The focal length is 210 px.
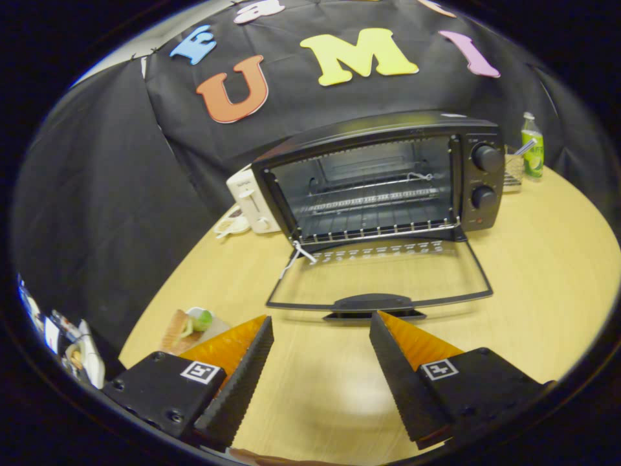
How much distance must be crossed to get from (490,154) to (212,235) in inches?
26.61

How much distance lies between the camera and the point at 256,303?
0.313 m

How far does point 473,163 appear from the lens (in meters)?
0.190

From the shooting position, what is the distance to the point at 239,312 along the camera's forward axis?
12.13 inches

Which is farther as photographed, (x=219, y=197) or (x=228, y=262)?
(x=219, y=197)

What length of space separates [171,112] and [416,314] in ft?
3.780

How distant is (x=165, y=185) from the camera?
73.9 centimetres

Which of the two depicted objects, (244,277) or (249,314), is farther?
(244,277)

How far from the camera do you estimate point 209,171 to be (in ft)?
2.675

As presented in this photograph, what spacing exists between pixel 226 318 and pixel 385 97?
2.573 feet

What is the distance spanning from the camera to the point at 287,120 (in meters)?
0.635

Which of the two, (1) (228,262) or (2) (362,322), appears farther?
(1) (228,262)

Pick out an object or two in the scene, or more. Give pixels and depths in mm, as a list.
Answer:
- food (196, 321): 209 mm

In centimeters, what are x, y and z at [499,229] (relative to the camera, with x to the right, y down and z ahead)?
(30.2, -1.1, 24.1)

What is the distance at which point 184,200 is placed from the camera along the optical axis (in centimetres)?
81.9

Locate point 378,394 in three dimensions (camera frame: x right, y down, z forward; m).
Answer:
(0.065, 0.185, 0.143)

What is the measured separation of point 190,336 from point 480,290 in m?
0.353

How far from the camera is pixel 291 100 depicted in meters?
0.588
